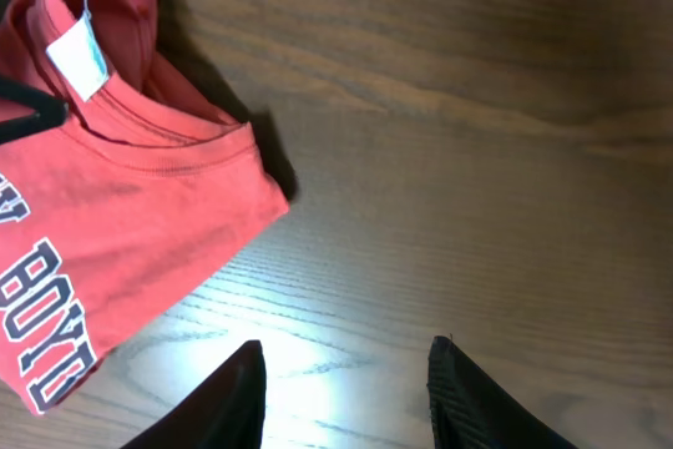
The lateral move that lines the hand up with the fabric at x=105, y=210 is sixteen centimetres left.
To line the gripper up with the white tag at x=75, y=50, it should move sixteen centimetres left and seven centimetres up.
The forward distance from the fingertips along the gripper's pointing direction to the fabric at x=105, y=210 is seventeen centimetres.
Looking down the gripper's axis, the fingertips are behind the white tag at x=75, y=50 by eighteen centimetres.
